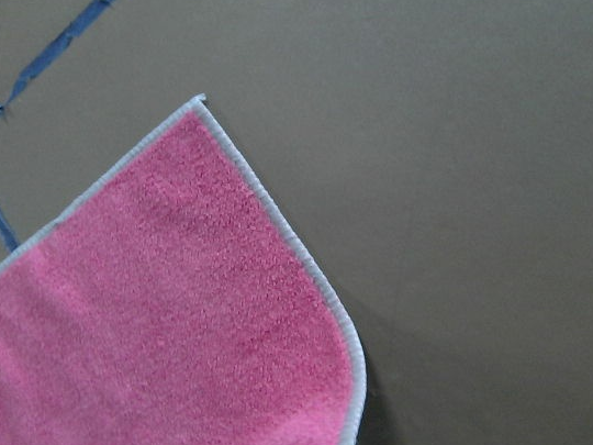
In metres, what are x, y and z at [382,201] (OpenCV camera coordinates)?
(0.041, -0.010, 0.240)

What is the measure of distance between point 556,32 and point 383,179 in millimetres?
99

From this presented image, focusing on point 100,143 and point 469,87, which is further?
point 100,143

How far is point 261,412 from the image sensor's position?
24.6 cm

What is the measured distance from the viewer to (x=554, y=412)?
0.695 ft

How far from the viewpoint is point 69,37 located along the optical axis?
0.30 m

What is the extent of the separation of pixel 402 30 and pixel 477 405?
17.7cm

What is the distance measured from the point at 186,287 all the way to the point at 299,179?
0.264 feet

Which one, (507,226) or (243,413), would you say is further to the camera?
(243,413)

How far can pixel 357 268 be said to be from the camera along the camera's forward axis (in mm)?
241

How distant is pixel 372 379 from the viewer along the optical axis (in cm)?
23.5

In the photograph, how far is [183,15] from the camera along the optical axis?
0.912 feet

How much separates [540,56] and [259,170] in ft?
0.46

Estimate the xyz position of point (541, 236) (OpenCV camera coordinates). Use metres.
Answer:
(0.107, 0.006, 0.218)

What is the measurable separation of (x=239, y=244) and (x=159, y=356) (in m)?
0.07

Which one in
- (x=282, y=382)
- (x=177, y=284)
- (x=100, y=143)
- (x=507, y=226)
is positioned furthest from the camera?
(x=100, y=143)

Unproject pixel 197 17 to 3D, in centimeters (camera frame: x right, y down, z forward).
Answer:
(-5.3, -11.0, 27.6)

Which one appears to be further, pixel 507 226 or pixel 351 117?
pixel 351 117

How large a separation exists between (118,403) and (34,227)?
112 millimetres

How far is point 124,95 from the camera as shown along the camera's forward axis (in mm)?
285

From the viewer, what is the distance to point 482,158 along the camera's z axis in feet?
0.75

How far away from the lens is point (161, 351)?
0.26m

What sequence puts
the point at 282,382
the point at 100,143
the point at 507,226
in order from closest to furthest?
the point at 507,226
the point at 282,382
the point at 100,143
